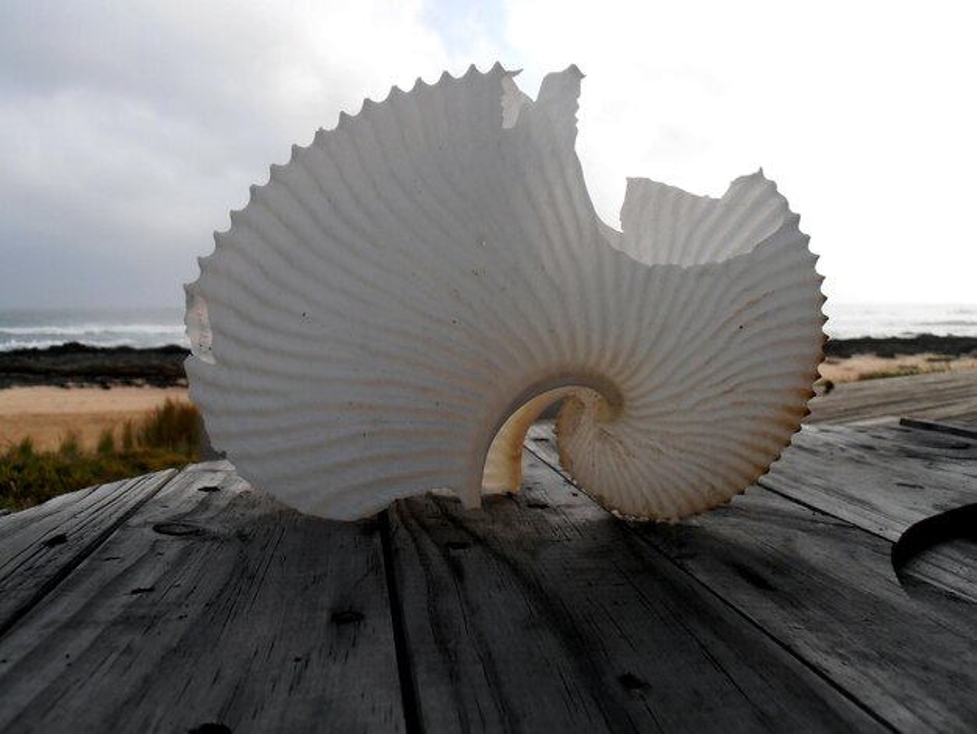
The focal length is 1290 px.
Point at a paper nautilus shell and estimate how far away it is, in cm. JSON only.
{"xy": [500, 314], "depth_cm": 31.7}
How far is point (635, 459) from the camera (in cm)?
34.7
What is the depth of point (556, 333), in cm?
32.2
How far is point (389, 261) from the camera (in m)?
0.318
